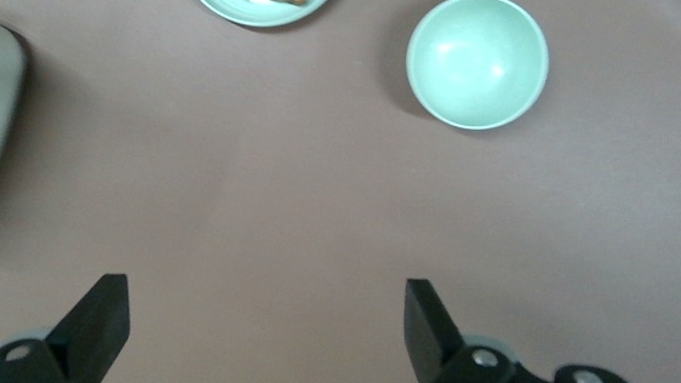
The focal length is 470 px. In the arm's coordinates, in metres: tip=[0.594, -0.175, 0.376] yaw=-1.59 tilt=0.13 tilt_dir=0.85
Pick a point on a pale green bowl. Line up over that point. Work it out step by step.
Pale green bowl: at (478, 55)
Going straight down, the gripper lands at: (321, 177)
Error right in the picture ≈ 0.173 m
Error up in the picture ≈ 0.133 m
Picture right, in the arm's axes = (cos(yaw), sin(yaw)) = (cos(-1.59), sin(-1.59)) = (-0.019, -1.000)
Picture up, in the arm's axes = (-sin(yaw), cos(yaw)) = (1.000, -0.019)
Move = error right · picture right + error up · picture up = 0.173 · (-0.019, -1.000) + 0.133 · (1.000, -0.019) = (0.130, -0.176) m
Goal = tip + move = (0.594, -0.175) + (0.130, -0.176) = (0.724, -0.351) m
Length of the move = √(0.130² + (-0.176)²) = 0.219 m
Lined up to begin with (within 0.02 m)? 0.219 ≥ 0.02, so no
